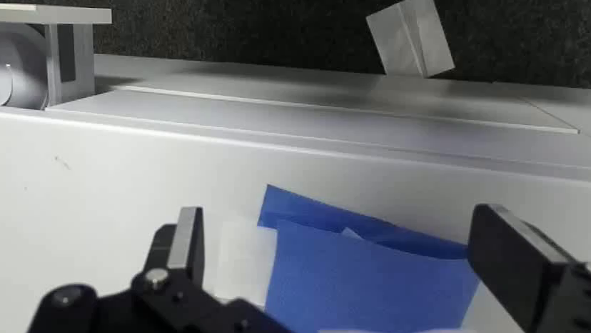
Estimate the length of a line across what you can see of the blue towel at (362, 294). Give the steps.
Physical size ~ 15.7 cm
Opposite edges: (272, 273), (462, 318)
Apparent size = sqrt((462 - 272)**2 + (318 - 273)**2) = 195 px
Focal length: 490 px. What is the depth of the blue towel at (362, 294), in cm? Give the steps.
Depth = focal length * physical size / apparent size = 490 * 15.7 / 195 = 39.5 cm
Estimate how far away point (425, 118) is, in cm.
59.7
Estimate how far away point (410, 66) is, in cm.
122.3
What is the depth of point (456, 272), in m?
0.38
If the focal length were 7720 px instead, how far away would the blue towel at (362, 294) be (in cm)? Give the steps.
Depth = focal length * physical size / apparent size = 7720 * 15.7 / 195 = 621.6 cm
